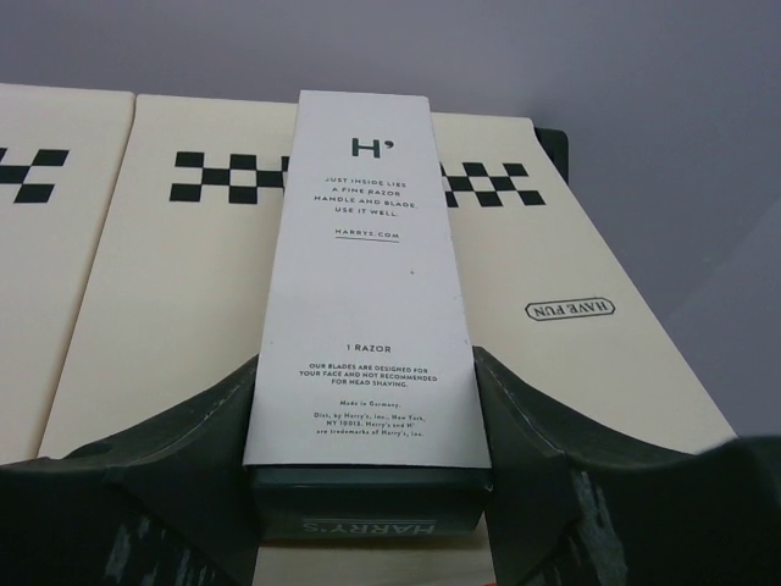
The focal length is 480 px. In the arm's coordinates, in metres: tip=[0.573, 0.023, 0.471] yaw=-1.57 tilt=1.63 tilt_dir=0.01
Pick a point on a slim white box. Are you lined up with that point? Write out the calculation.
Slim white box: pixel (367, 385)
Going straight down, the gripper lands at: (374, 358)
Offset right in the image ~ -0.005 m
Offset up in the image ~ -0.025 m
Image right, in the arm's axes = (cos(yaw), sin(yaw)) = (cos(-1.57), sin(-1.57)) = (0.001, -1.000)
Image up, in the arm's axes = (-sin(yaw), cos(yaw)) = (1.000, 0.001)
Move = offset right * image right + offset up * image up = -0.005 * (0.001, -1.000) + (-0.025) * (1.000, 0.001) = (-0.025, 0.005) m
Goal = tip + move = (0.573, 0.023) + (-0.025, 0.005) = (0.548, 0.028) m
Distance to move = sqrt((-0.025)**2 + 0.005**2) = 0.025 m
Lined up (within 0.02 m)? 0.025 >= 0.02, so no
